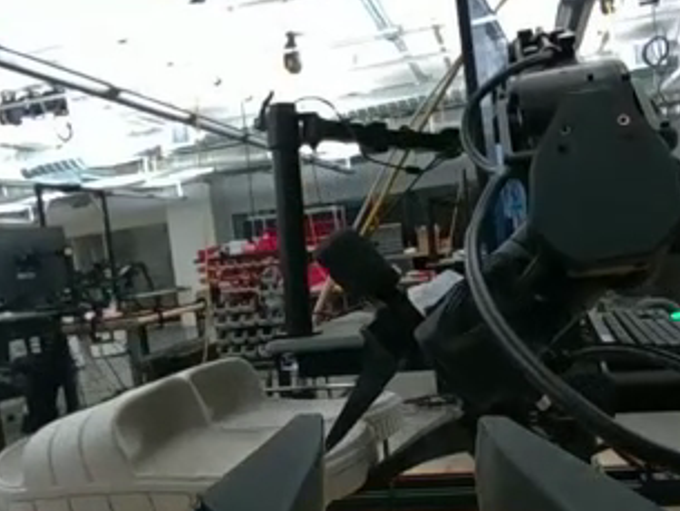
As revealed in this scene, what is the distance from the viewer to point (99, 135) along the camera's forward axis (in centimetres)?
509.5

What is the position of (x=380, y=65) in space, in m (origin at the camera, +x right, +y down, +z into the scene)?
(0.267, -1.255, 4.956)

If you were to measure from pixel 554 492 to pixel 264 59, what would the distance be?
5071 mm

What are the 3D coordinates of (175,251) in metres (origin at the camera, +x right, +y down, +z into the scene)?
(-1.137, -0.023, 4.992)

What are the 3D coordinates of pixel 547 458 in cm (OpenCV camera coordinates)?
(2.5, 2.5, 8.6)

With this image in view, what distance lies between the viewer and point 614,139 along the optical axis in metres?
0.277

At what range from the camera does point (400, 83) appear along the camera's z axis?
4.967 meters

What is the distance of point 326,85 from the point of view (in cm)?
496.5

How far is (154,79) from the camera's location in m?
4.897

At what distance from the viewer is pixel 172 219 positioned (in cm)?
500.9

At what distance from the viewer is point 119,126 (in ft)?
16.738

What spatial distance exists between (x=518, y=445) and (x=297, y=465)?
2.8 cm

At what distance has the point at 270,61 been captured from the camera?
16.241ft

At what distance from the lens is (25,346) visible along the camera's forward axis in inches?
150.82
